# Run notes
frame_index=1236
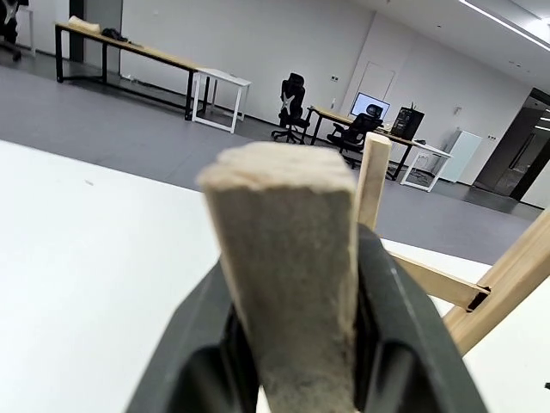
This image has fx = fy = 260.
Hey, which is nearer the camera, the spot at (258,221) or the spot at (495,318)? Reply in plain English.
The spot at (258,221) sits closer.

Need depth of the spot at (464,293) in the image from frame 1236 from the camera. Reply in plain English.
I'd say 18.6 centimeters.

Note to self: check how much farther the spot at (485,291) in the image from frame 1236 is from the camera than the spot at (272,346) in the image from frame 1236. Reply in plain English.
12.2 centimeters farther.

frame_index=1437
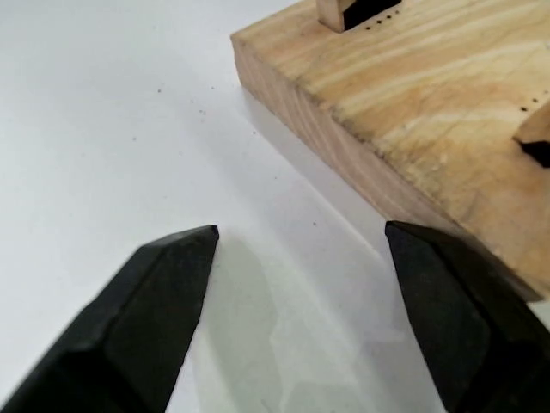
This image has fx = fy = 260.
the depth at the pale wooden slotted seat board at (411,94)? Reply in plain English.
It's roughly 9.5 centimeters from the lens.

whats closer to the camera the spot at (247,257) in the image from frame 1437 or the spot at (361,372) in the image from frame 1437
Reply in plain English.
Going with the spot at (361,372) in the image from frame 1437.

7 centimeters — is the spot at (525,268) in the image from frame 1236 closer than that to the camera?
no

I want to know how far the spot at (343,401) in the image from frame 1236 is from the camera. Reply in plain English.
Approximately 6.9 centimeters.

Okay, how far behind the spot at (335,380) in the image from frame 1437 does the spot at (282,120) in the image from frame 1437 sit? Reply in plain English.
It's 5.3 centimeters farther away.

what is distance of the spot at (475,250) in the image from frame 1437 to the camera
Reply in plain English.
7.2 centimeters or so.

